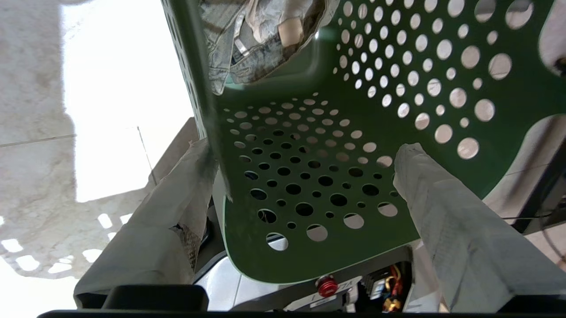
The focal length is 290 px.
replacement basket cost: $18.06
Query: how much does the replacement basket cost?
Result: $18.06
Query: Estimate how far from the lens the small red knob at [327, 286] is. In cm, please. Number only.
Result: 36.1
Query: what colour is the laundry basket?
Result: dark green
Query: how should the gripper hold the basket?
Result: Grip it firmly by the rim and keep it level so nothing inside spills out.
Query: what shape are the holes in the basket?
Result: round
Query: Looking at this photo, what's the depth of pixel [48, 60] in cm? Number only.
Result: 38.0
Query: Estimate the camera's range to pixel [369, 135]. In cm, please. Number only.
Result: 30.0
